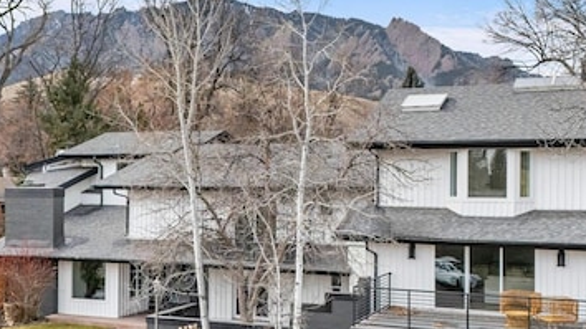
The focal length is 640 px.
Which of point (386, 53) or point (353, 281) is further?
point (386, 53)

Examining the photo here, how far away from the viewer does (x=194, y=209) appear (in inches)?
633

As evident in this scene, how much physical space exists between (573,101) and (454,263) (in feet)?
18.7

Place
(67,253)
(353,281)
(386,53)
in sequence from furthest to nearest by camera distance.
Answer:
(386,53), (67,253), (353,281)

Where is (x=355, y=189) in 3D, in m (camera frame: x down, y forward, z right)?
(0.69, 17.50, 1.70)

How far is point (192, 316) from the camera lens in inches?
743

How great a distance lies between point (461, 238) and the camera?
48.9 ft

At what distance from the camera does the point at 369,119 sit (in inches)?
695

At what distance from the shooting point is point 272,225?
1618cm

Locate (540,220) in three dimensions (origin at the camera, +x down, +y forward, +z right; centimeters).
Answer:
(135, 1526, 590)

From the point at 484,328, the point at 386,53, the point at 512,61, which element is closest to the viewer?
the point at 484,328

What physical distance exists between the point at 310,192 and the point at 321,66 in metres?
8.55

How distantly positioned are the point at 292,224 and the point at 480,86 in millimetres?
8072

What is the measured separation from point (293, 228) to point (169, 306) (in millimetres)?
7926

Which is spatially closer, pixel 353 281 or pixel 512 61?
pixel 353 281

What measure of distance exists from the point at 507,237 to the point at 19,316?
15.2 metres

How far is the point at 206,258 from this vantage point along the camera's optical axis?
1854cm

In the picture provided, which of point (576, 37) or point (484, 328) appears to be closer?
point (484, 328)

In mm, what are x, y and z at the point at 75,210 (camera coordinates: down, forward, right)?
(1869, 25437, -8748)

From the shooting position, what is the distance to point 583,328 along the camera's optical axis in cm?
1366

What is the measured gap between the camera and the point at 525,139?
15352 millimetres

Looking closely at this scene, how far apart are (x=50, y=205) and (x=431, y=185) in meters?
12.9

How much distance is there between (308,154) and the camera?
48.3 ft
